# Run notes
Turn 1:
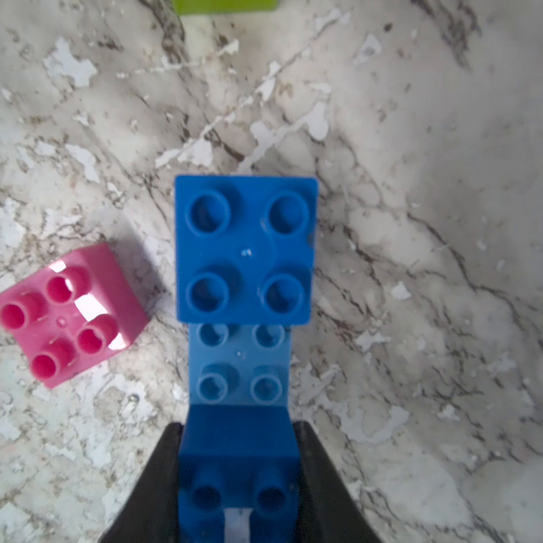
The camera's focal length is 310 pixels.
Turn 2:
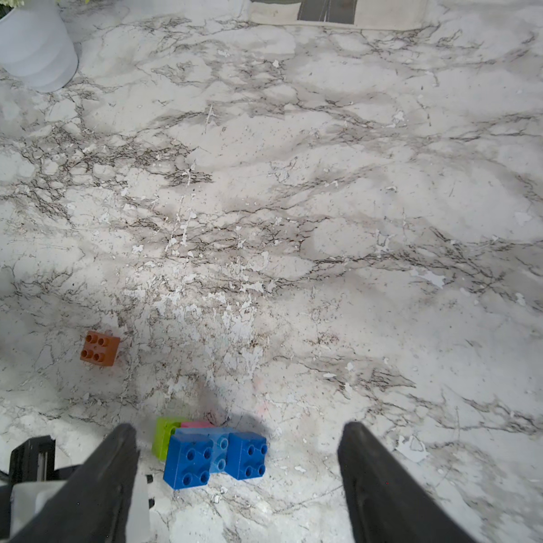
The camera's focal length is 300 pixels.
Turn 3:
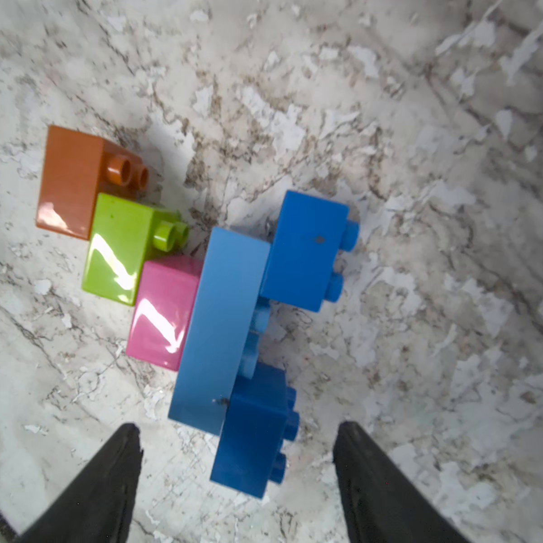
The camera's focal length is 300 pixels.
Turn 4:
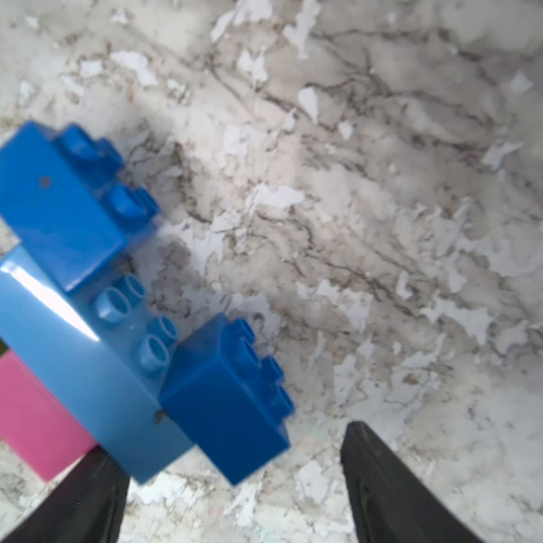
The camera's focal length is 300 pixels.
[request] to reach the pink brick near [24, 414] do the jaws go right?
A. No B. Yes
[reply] A.
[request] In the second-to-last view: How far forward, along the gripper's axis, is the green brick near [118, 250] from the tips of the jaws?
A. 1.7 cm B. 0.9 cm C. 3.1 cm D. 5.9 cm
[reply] C.
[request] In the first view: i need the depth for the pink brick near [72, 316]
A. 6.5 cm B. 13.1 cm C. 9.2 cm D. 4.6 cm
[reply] C.
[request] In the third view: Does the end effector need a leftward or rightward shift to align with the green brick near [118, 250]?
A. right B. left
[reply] B.
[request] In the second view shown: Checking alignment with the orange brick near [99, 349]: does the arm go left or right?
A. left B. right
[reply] A.
